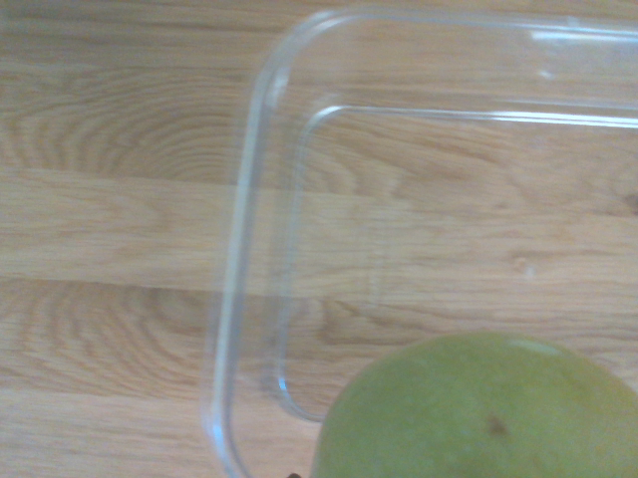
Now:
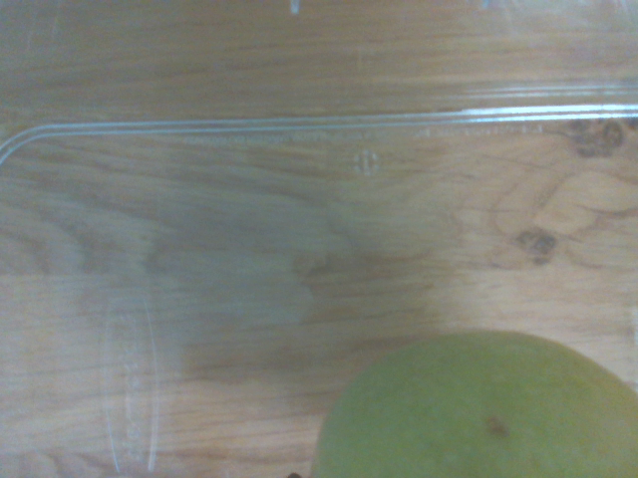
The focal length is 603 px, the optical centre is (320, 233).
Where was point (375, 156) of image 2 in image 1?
[543, 140]
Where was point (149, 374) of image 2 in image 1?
[387, 260]
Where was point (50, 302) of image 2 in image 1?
[334, 209]
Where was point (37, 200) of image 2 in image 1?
[333, 147]
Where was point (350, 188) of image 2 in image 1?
[525, 158]
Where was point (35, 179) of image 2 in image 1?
[334, 135]
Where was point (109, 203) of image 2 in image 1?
[375, 153]
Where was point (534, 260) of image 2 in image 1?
[634, 212]
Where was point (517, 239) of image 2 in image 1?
[626, 198]
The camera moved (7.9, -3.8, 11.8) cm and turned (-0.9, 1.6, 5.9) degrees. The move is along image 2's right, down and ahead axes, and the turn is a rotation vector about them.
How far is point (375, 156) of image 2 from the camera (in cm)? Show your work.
Same point in image 1: (543, 140)
Lens distortion: small
With the camera's turn undone = (543, 140) rotated by (0.9, -1.6, -5.9) degrees = (514, 110)
Disparity in x = 514 - 375 = 139 px
Pixels from centre = 514 - 320 = 194 px
Depth = (focal length * move right - pixels from centre * move ahead) / disparity = (603 * 7.9 - 194 * 11.8) / 139 = (4763.7 - 2289.2) / 139 = 2474.5 / 139 = 17.8 cm
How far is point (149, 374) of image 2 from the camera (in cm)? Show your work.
Same point in image 1: (387, 260)
Lens distortion: small
With the camera's turn undone = (387, 260) rotated by (0.9, -1.6, -5.9) degrees = (372, 244)
Disparity in x = 372 - 149 = 223 px
Pixels from centre = 372 - 320 = 52 px
Depth = (focal length * move right - pixels from centre * move ahead) / disparity = (603 * 7.9 - 52 * 11.8) / 223 = (4763.7 - 613.6) / 223 = 4150.1 / 223 = 18.6 cm
